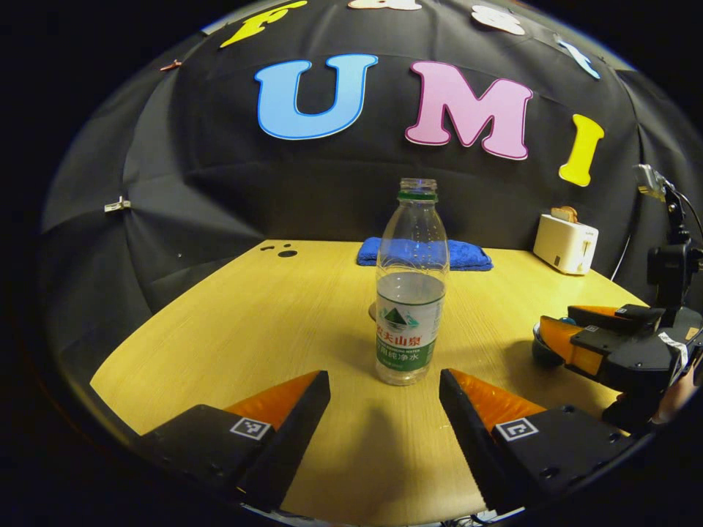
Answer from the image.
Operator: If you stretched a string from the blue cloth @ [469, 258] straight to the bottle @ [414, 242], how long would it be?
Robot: Approximately 412 millimeters.
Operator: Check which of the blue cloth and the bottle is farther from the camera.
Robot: The blue cloth is the more distant one.
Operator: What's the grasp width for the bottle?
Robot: About 56 millimeters across.
